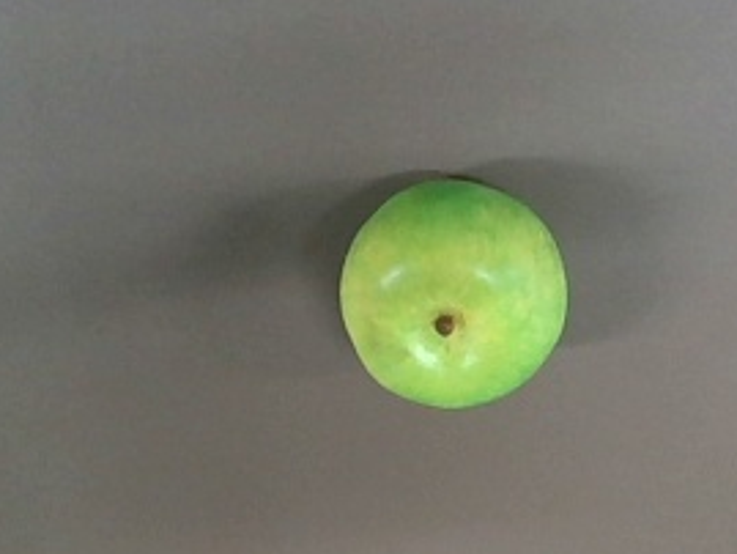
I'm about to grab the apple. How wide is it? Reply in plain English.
Best guess: 8.2 centimetres.
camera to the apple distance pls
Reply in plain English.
It's about 36.4 centimetres away.
